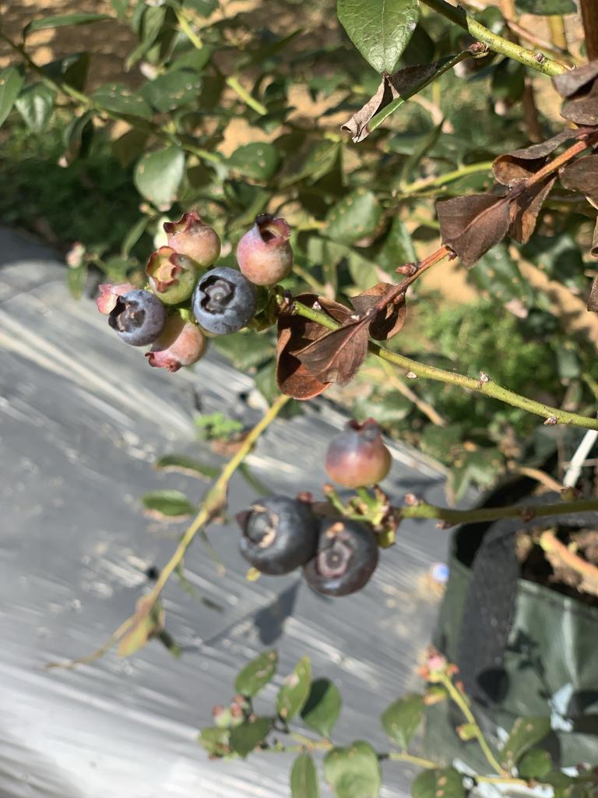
the curled brown leaf at <473, 224> distance to camera	24.4 cm
true distance the spot at <297, 533> to the dried brown leaf at <388, 97>	15.2 cm
depth reading for the berry cluster at <196, 289>	25.5 cm
the dried brown leaf at <388, 97> depth (from camera)	24.2 cm
the curled brown leaf at <473, 224> / the berry cluster at <196, 289> distance	6.1 cm
